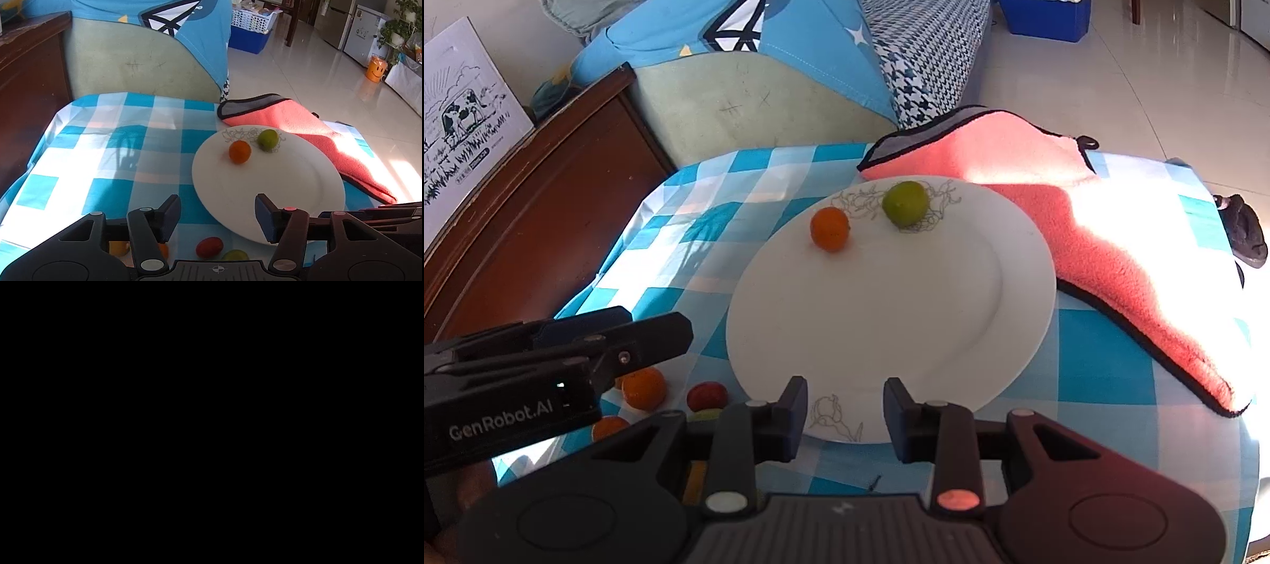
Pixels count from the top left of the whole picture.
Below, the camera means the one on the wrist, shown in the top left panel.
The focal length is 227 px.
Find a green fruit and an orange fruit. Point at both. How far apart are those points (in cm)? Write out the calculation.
Green fruit: pixel (268, 139), depth ≈ 31.7 cm
Orange fruit: pixel (240, 151), depth ≈ 29.3 cm
Gap across the image ≈ 4.5 cm
Depth gap = 31.7 − 29.3 = 2.4 cm
Total distance = √(gap across the image² + depth gap²) = √(4.5² + 2.4²) = 5.1 cm
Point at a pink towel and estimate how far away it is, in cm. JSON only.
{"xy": [309, 136], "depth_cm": 35.0}
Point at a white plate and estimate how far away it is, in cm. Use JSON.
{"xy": [279, 193], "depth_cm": 27.2}
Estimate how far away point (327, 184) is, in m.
0.28
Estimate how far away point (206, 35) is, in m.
0.35
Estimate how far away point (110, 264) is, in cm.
5.6
